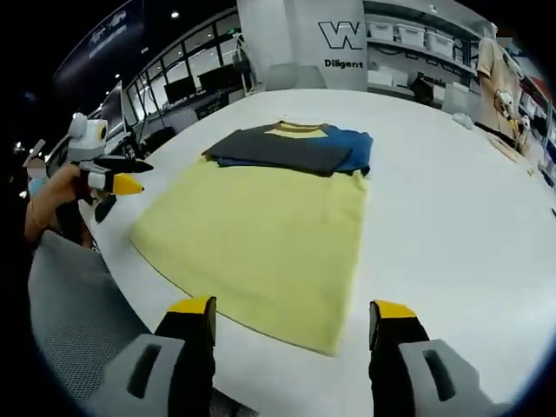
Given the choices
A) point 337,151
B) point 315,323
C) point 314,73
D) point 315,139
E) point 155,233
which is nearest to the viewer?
point 315,323

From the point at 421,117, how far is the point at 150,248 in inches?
34.01

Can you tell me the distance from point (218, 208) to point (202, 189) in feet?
0.235

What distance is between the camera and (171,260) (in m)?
0.196

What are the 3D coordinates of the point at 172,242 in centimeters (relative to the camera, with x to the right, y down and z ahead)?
(-16.1, 3.5, 21.6)

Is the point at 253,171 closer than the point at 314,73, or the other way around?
the point at 253,171

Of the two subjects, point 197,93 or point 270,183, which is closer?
point 270,183

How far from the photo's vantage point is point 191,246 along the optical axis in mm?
208

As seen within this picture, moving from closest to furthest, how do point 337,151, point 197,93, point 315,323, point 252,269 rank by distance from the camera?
point 315,323
point 252,269
point 337,151
point 197,93

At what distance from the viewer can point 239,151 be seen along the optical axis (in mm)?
350

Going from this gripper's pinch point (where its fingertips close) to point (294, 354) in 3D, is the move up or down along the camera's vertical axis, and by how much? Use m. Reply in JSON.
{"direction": "down", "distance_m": 0.056}

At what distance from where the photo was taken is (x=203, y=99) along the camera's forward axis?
5.610ft

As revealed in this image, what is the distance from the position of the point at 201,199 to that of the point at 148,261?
130 mm

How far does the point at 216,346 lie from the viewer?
0.126m

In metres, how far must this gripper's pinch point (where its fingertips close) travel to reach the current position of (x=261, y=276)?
0.058

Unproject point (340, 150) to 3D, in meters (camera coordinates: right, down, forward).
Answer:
(0.092, -0.118, 0.299)

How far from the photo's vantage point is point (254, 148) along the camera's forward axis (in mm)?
353

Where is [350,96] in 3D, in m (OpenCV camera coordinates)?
(0.284, -0.557, 0.675)

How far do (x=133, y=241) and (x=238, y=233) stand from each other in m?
0.208

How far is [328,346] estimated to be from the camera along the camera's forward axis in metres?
0.120

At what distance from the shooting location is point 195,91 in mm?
2173

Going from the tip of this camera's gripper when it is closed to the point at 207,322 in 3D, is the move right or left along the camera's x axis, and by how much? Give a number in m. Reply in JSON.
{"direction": "left", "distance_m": 0.051}

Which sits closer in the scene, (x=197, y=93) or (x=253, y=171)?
(x=253, y=171)

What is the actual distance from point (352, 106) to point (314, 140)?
366 millimetres

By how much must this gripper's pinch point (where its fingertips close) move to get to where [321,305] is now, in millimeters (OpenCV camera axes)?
(17, 22, 18)

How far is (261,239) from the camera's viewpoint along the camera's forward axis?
0.203m

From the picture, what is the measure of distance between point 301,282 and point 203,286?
0.103 meters
